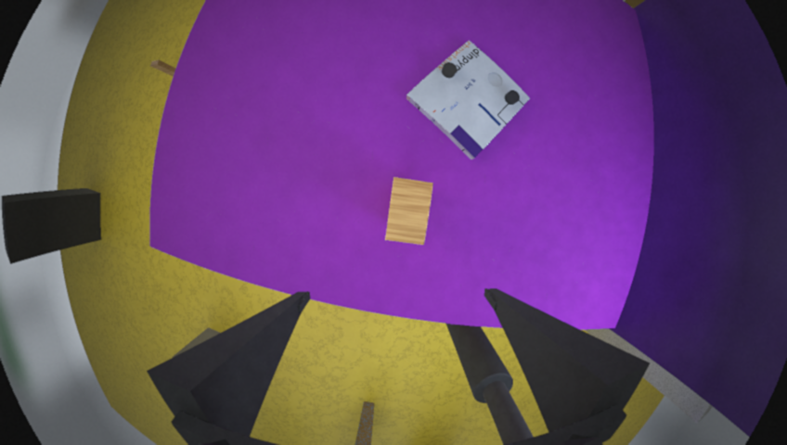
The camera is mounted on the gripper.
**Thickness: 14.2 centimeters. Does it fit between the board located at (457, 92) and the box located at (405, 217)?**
No.

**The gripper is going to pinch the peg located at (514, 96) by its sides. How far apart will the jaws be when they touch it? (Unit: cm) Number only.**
2.1

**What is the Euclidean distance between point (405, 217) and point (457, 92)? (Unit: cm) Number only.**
24.0

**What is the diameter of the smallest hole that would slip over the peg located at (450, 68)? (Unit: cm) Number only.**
2.2

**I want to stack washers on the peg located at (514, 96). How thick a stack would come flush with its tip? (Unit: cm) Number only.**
1.5

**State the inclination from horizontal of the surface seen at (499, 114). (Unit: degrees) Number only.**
0

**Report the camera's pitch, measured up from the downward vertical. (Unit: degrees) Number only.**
7

